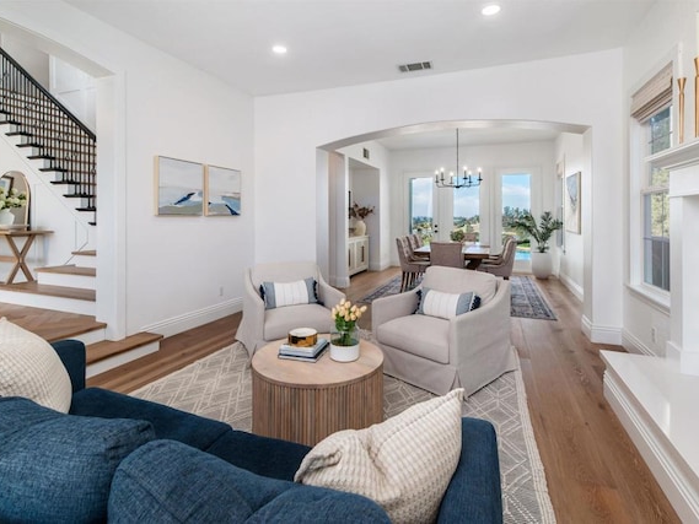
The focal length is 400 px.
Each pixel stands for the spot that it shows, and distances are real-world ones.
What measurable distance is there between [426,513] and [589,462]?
5.63ft

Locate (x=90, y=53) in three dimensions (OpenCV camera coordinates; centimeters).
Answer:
(-222, -179, 346)

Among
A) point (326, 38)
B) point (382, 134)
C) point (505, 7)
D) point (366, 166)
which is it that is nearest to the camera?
point (505, 7)

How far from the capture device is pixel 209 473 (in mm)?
735

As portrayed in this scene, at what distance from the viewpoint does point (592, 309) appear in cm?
408

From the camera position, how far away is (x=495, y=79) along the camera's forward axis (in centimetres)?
442

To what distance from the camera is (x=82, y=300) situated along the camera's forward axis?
413 centimetres

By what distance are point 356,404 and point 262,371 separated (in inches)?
21.0

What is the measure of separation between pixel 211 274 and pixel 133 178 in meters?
1.47

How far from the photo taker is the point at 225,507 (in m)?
0.68

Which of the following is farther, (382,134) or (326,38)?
(382,134)

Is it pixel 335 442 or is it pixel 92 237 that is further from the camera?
pixel 92 237

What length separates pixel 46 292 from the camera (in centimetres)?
441

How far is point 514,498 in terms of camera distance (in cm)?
181

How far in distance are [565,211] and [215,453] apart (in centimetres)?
771

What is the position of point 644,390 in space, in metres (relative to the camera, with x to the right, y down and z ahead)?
(1.70, 0.74, 2.27)

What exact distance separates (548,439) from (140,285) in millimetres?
3711

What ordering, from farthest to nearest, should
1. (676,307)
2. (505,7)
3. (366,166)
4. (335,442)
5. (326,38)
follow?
(366,166) > (326,38) > (505,7) > (676,307) > (335,442)

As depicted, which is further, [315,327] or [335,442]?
[315,327]

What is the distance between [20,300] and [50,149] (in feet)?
7.63

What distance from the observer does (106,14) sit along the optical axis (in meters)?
3.44

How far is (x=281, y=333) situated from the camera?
10.9ft

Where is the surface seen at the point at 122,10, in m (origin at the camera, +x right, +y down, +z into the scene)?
(-1.90, -2.11, 3.37)
